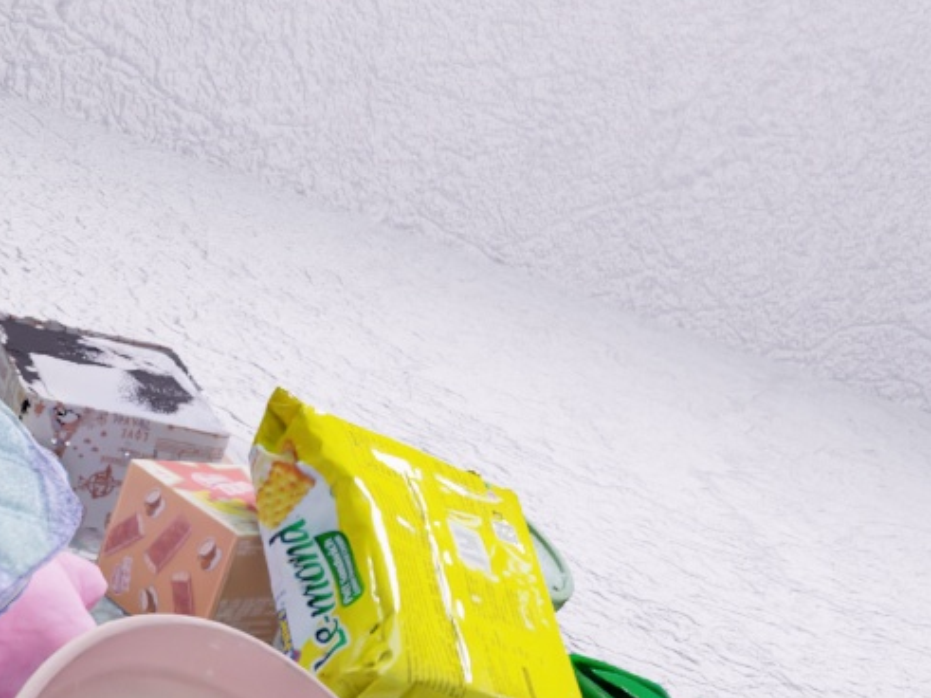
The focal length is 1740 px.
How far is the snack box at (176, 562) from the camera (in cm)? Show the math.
Edge pixels: (133, 460), (272, 642)
Physical size: about 12.6 cm
Apparent size = sqrt((272 - 133)^2 + (642 - 460)^2) = 229 px
Distance from the camera = focal length * physical size / apparent size = 1740 * 12.6 / 229 = 95.7 cm
